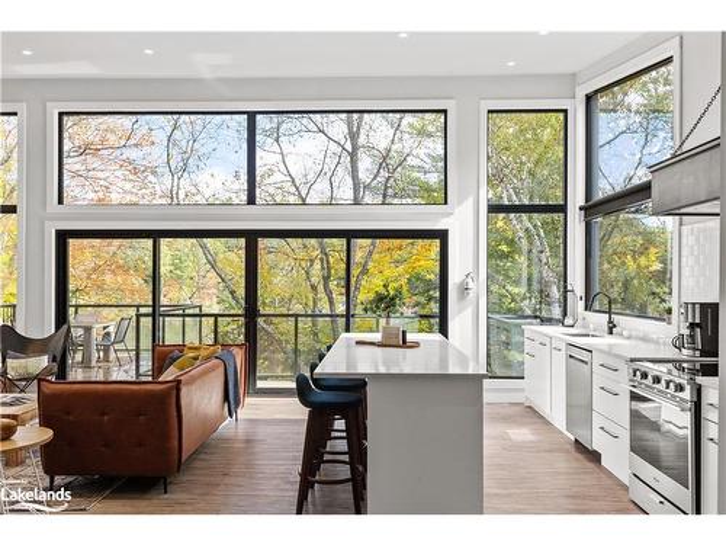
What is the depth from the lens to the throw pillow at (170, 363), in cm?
537.9
